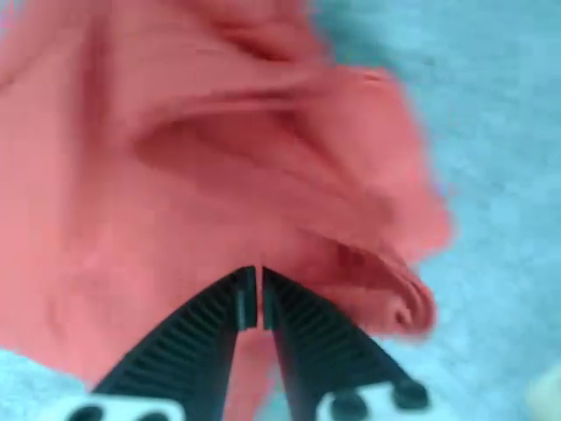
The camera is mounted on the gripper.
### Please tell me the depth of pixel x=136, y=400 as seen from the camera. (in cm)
7.8

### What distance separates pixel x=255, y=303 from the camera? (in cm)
12.6

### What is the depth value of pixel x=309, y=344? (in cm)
9.4

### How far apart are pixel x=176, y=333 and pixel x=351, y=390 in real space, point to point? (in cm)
4.4

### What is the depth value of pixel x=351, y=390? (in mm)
80

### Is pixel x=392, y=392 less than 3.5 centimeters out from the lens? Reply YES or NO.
NO

